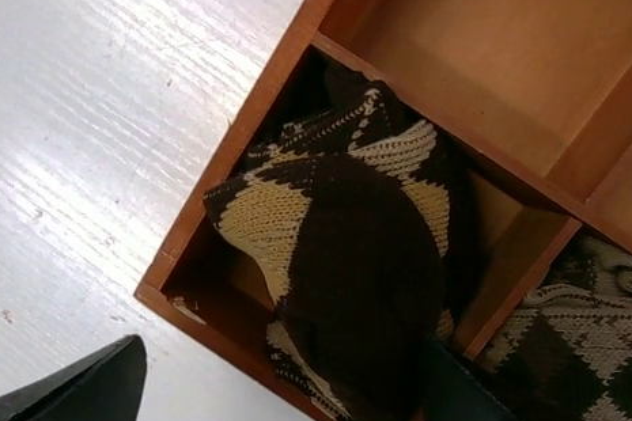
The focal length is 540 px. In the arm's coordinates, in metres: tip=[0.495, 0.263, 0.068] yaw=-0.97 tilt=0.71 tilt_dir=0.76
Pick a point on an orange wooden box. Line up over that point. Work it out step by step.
Orange wooden box: pixel (574, 76)
Where the gripper would land: (283, 346)
Offset right in the image ≈ 0.088 m
Offset up in the image ≈ 0.080 m
Image right, in the arm's axes = (cos(yaw), sin(yaw)) = (cos(-0.97), sin(-0.97)) = (0.565, -0.825)
Image up, in the arm's axes = (-sin(yaw), cos(yaw)) = (0.825, 0.565)
Move = offset right × image right + offset up × image up = 0.088 × (0.565, -0.825) + 0.080 × (0.825, 0.565) = (0.116, -0.027) m
Target = tip + move = (0.495, 0.263) + (0.116, -0.027) = (0.611, 0.236) m
Length of the move = √(0.116² + (-0.027)²) = 0.119 m
Lined up before moving (within 0.02 m)? 0.119 ≥ 0.02, so no
